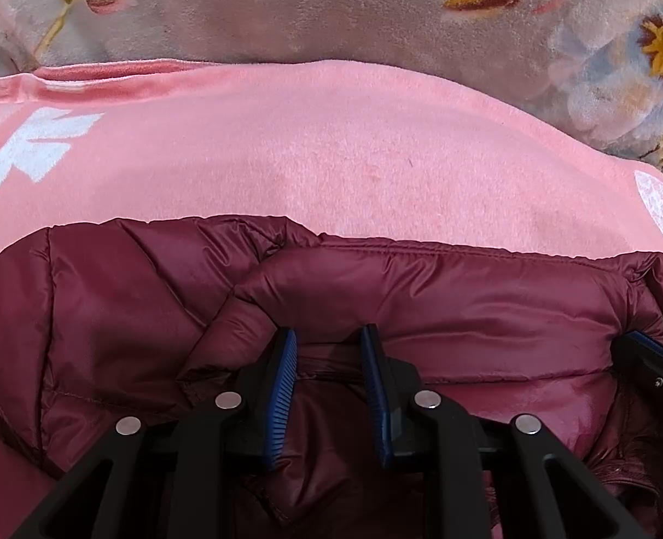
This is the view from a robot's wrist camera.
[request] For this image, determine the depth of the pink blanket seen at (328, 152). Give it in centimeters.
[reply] 15.1
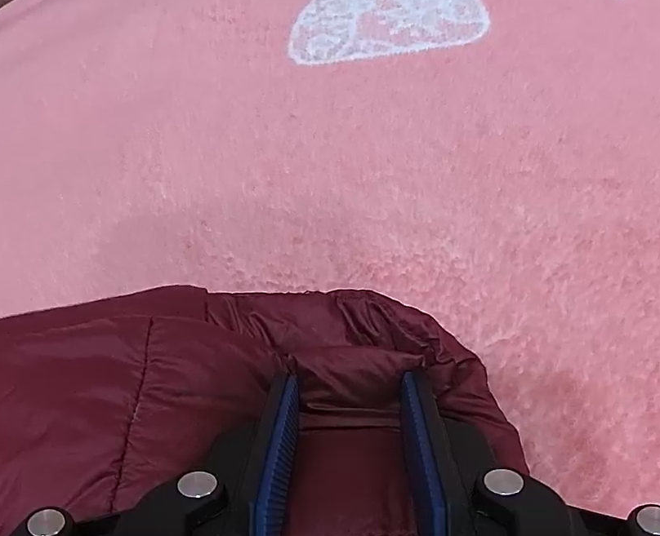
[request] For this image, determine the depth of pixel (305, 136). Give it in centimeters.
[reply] 20.3
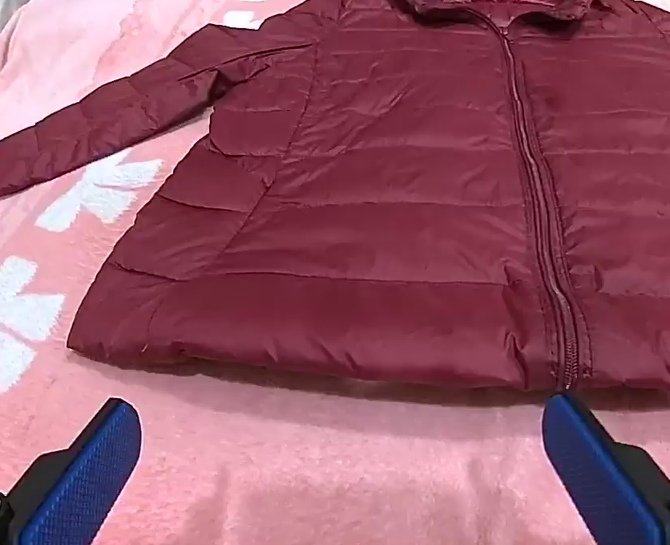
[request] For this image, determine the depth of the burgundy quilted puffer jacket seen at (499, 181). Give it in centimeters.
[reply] 27.8
